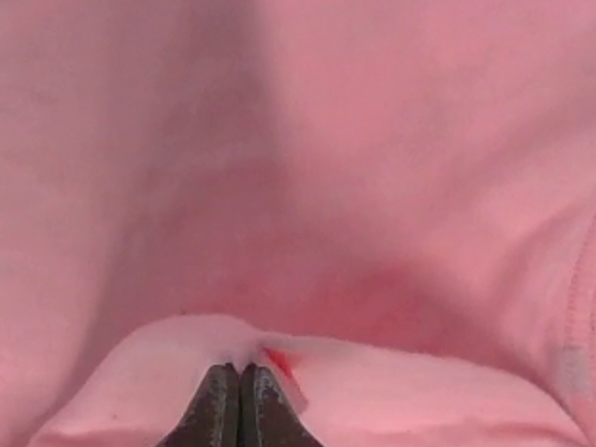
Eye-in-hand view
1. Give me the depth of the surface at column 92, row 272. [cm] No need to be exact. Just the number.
26
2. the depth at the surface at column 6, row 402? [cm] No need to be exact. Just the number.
27
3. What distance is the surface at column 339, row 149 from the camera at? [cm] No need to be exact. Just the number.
24
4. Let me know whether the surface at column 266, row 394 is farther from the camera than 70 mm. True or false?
true
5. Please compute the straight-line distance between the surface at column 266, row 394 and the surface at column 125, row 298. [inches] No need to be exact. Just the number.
6
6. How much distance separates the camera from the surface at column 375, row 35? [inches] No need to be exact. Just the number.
9
